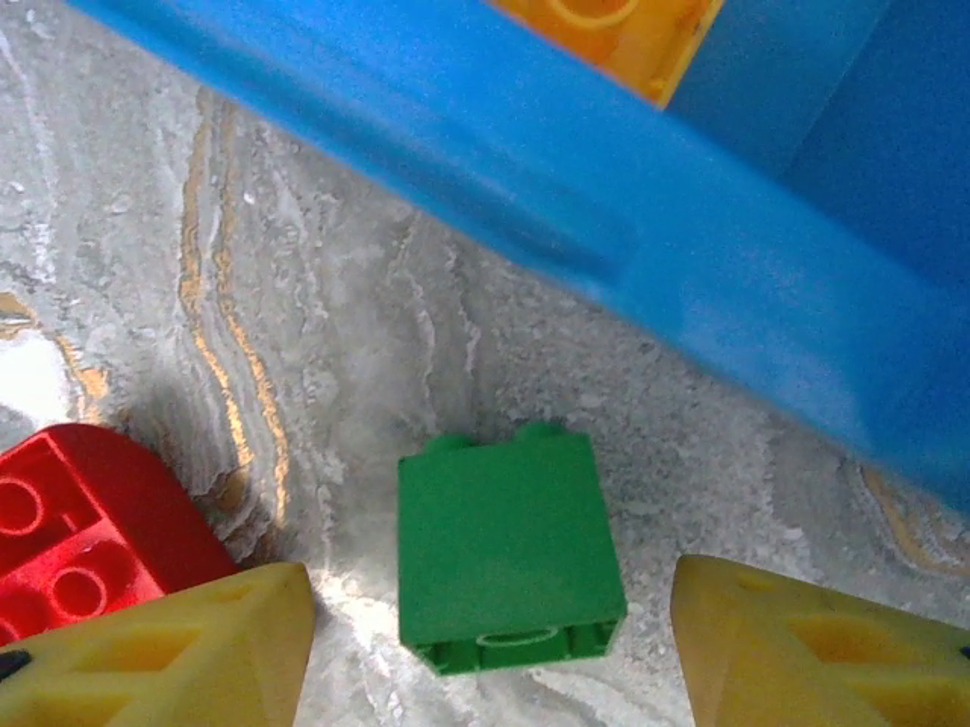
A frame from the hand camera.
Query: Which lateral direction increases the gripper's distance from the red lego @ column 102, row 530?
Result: right
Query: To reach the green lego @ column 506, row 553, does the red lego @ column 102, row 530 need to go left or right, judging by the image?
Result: right
